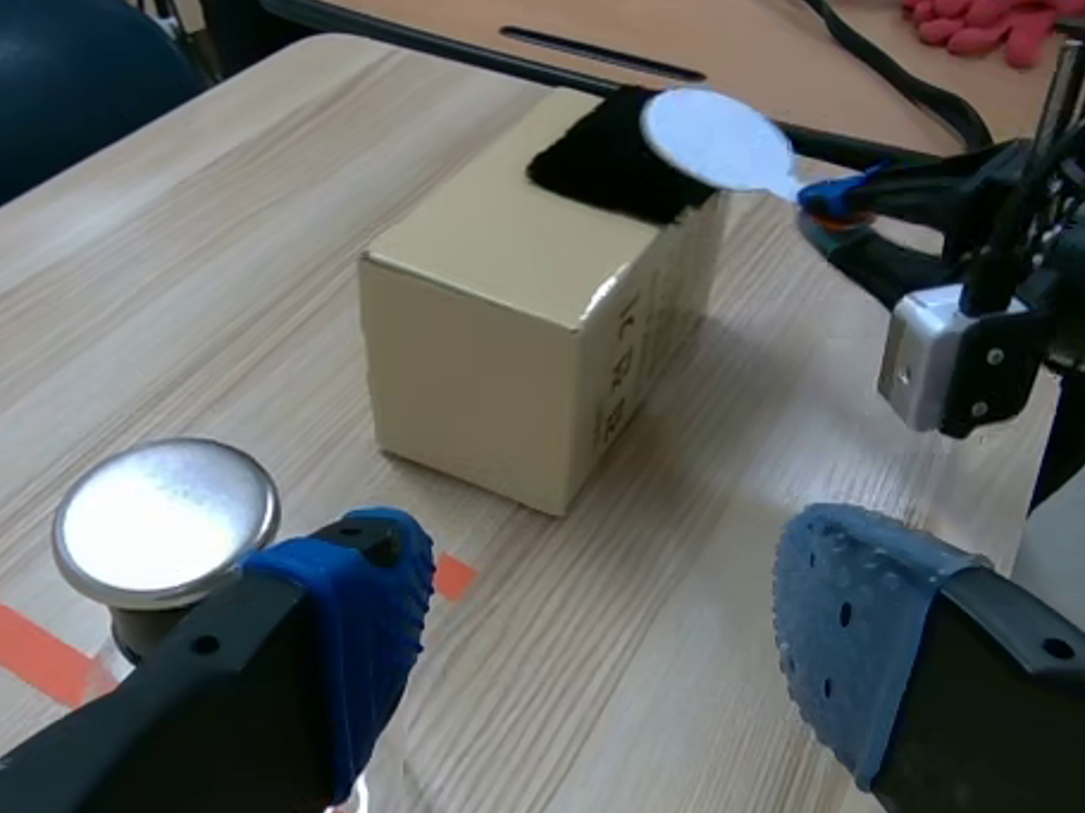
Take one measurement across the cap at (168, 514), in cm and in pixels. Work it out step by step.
Real size ≈ 4.8 cm
Opposite edges: (85, 595), (237, 449)
Apparent size = √((237 - 85)² + (595 - 449)²) = 211 px
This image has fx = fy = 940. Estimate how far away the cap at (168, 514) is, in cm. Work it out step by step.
Distance from the camera = focal length · real size / apparent size = 940 · 4.8 / 211 = 21.4 cm
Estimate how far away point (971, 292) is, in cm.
29.2
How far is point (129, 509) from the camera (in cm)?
20.9
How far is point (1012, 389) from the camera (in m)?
0.308
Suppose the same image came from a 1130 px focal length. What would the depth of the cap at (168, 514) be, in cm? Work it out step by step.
Distance from the camera = focal length · real size / apparent size = 1130 · 4.8 / 211 = 25.7 cm
